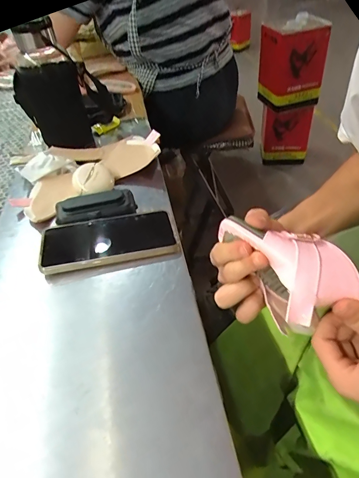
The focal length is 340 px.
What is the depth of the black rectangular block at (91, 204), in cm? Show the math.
Edge pixels: (55, 212), (134, 199)
Physical size across the view ≈ 10.9 cm
Apparent size = sqrt((134 - 55)^2 + (212 - 199)^2) = 80 px
Depth = focal length * physical size / apparent size = 340 * 10.9 / 80 = 46.3 cm
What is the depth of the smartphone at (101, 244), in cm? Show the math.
Edge pixels: (40, 253), (172, 230)
Physical size across the view ≈ 16.8 cm
Apparent size = sqrt((172 - 40)^2 + (253 - 230)^2) = 134 px
Depth = focal length * physical size / apparent size = 340 * 16.8 / 134 = 42.6 cm
